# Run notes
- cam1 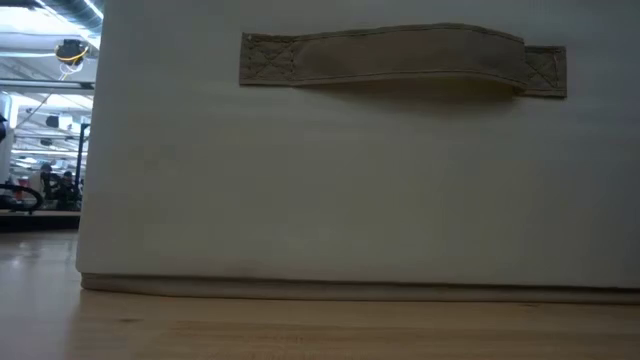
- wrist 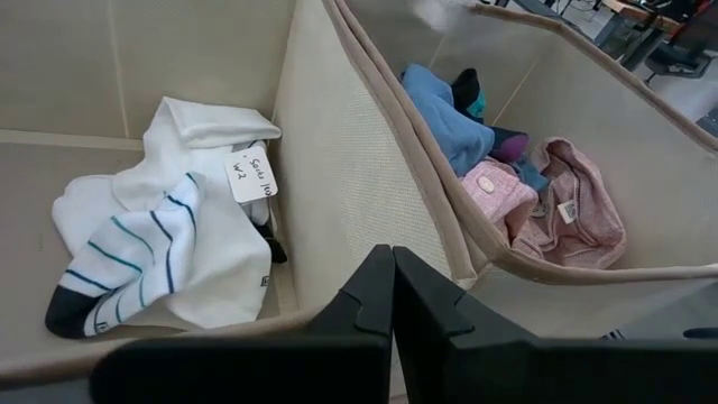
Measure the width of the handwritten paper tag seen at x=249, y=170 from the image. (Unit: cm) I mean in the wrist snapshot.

4

